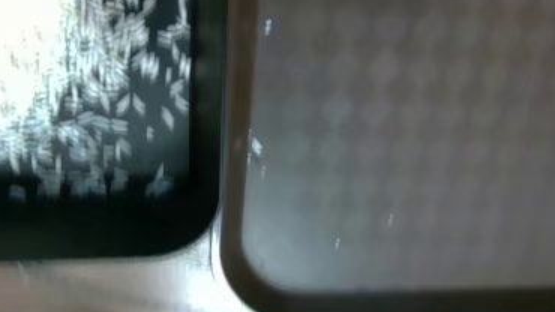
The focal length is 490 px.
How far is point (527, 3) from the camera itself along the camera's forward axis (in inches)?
8.44

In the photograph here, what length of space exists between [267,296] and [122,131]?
0.103 meters

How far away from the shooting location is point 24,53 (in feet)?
0.590

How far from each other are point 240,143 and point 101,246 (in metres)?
0.071

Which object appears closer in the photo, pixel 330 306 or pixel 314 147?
pixel 314 147

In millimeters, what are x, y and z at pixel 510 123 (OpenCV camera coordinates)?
(109, -15, 231)

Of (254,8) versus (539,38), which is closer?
(254,8)

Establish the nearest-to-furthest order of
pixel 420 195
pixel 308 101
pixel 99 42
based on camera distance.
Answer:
pixel 99 42
pixel 308 101
pixel 420 195

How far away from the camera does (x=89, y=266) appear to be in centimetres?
21.7

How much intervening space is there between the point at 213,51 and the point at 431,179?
117mm

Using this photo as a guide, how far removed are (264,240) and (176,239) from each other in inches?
2.21

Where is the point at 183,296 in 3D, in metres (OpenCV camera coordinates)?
(-0.046, 0.068, 0.231)

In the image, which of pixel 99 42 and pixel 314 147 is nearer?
pixel 99 42

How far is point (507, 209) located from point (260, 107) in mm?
138

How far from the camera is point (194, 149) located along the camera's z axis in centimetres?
20.5

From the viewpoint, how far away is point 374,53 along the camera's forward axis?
0.208 metres

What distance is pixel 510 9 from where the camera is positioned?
8.42 inches

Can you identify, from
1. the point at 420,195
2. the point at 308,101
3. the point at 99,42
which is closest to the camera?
the point at 99,42

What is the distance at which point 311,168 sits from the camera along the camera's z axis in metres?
0.219

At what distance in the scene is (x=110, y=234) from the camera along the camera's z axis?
7.30 inches

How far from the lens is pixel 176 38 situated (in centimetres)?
19.1

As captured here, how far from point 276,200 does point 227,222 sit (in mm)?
25

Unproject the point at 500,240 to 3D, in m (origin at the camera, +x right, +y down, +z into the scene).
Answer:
(0.115, 0.044, 0.253)
